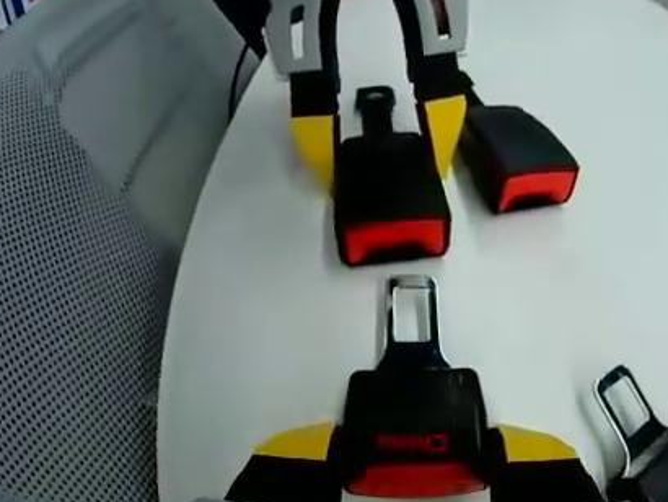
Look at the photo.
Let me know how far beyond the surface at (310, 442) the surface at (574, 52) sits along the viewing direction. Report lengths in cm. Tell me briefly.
Just about 18.7 cm.
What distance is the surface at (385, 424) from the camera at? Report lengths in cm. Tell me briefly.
Depth: 10.3 cm.
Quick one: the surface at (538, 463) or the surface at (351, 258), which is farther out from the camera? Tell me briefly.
The surface at (351, 258), I'd say.
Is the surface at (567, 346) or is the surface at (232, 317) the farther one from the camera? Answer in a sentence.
The farther one is the surface at (232, 317).
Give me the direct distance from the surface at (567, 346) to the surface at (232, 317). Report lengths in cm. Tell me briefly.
Straight line: 16.0 cm.
